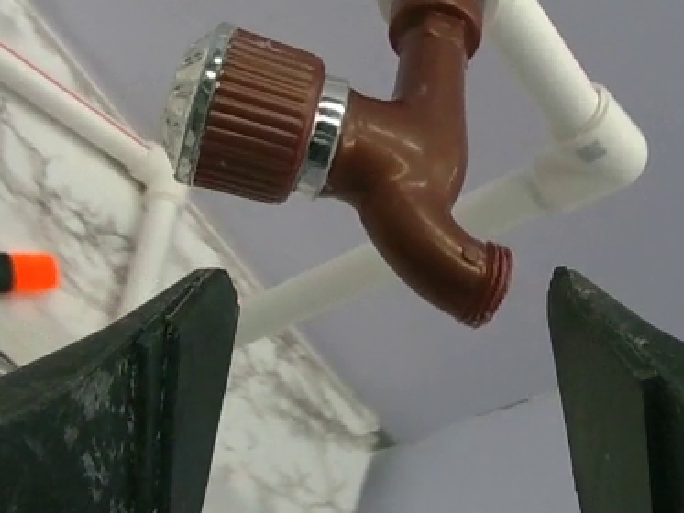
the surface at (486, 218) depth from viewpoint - 33.4 cm.
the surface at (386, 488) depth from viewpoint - 74.2 cm.
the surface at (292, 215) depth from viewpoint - 65.7 cm.
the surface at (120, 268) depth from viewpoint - 57.5 cm.
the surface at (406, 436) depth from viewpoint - 77.7 cm.
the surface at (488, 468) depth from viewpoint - 67.7 cm.
